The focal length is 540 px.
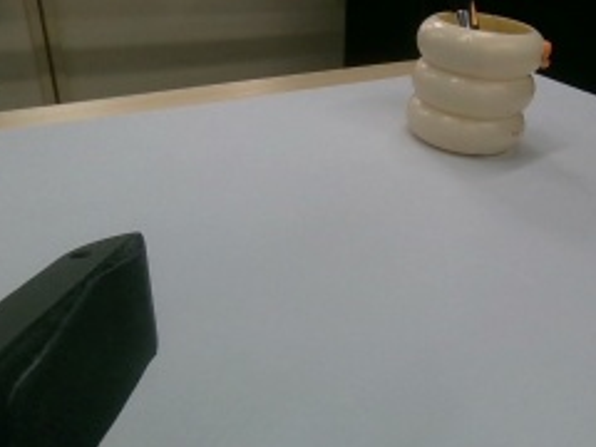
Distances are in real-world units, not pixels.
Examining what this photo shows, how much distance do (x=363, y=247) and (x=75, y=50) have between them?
1401 mm

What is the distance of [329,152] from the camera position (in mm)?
421

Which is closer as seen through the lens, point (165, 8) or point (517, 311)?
point (517, 311)

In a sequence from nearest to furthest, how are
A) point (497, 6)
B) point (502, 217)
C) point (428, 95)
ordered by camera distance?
point (502, 217), point (428, 95), point (497, 6)

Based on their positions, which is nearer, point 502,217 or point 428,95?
point 502,217

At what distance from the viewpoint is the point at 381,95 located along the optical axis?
1.803ft

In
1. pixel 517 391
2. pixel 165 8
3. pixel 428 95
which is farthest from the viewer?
pixel 165 8

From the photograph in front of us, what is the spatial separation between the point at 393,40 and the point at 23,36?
3.152 feet

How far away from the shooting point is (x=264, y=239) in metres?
0.314

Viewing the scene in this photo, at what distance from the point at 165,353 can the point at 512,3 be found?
1.265 metres

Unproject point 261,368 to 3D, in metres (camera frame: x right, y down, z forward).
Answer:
(-0.015, 0.062, 0.232)

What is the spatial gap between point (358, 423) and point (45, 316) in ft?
0.547

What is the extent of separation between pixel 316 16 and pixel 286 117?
4.889 ft

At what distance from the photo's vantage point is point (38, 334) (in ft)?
0.214

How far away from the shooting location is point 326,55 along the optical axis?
1922mm

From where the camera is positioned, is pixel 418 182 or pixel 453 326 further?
pixel 418 182

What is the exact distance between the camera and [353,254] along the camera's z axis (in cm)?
30.7

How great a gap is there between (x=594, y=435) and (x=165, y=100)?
474mm

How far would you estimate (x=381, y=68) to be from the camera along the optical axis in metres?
0.702

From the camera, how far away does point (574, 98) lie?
591mm

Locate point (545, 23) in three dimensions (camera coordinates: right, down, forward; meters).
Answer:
(0.553, -0.448, 1.145)

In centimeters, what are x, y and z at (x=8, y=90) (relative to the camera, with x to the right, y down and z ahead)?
(-71.8, -33.4, 142.1)

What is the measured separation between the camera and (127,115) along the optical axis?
459 millimetres
